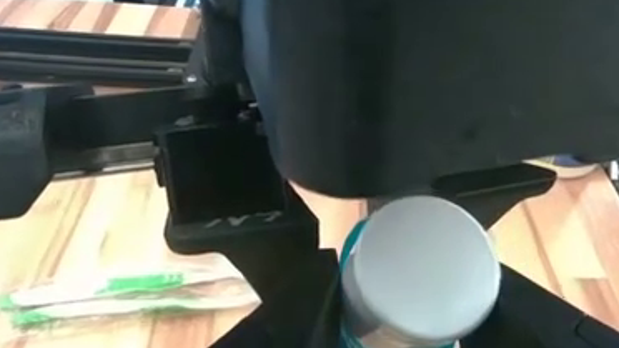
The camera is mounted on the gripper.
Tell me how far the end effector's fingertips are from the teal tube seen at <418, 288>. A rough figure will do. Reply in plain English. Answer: Straight-line range from the fingertips to the teal tube seen at <418, 288>: 0.03 meters.
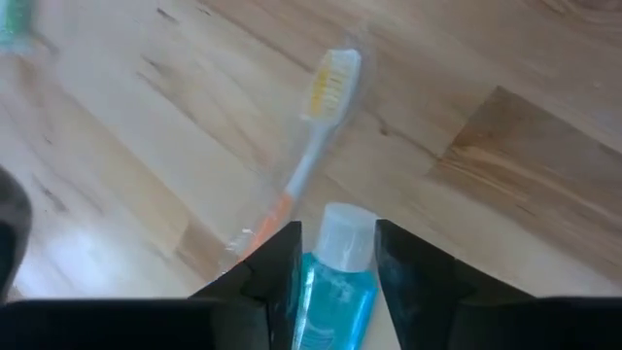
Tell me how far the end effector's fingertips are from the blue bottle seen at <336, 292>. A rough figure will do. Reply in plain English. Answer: Straight-line range from the fingertips to the blue bottle seen at <336, 292>: 0.03 meters.
